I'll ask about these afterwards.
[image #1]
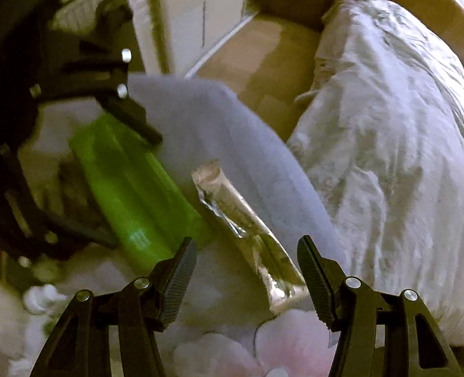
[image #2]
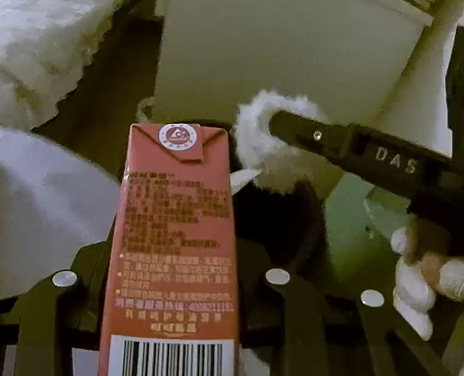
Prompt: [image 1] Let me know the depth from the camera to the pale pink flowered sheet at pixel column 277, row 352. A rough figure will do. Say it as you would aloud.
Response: Twelve centimetres.

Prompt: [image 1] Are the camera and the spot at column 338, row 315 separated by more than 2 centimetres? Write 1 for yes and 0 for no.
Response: 1

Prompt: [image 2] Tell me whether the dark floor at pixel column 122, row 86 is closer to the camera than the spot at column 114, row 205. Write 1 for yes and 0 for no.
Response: 0

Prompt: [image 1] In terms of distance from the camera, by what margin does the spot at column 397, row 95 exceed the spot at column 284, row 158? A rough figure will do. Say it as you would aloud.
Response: Sixteen centimetres.

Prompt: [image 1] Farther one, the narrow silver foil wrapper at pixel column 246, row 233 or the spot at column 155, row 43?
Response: The spot at column 155, row 43.

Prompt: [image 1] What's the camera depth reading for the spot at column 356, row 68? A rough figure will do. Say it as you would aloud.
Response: Thirty-one centimetres.

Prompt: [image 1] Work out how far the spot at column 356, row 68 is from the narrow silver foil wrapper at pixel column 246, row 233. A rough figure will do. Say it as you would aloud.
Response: Forty centimetres.

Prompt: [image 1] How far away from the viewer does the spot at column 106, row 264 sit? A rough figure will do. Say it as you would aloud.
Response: Thirteen centimetres.

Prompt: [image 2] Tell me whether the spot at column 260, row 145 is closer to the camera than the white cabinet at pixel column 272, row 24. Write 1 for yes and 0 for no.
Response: 1

